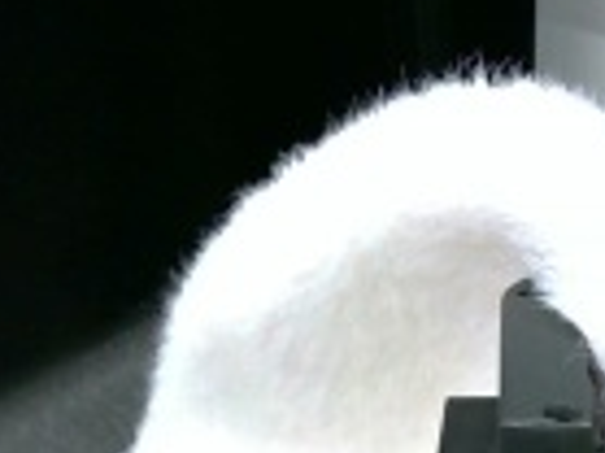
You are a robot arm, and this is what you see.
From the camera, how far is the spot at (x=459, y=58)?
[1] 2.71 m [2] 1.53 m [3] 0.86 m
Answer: [2]
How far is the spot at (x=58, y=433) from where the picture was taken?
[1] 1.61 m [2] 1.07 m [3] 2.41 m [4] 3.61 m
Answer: [1]
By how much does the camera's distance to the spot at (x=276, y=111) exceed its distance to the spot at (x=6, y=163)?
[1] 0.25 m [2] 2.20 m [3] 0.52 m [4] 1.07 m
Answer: [1]
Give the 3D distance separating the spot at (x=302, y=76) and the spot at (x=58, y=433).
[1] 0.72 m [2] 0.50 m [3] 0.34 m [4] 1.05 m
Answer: [1]
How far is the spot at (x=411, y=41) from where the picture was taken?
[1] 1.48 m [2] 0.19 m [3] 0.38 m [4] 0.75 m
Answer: [1]
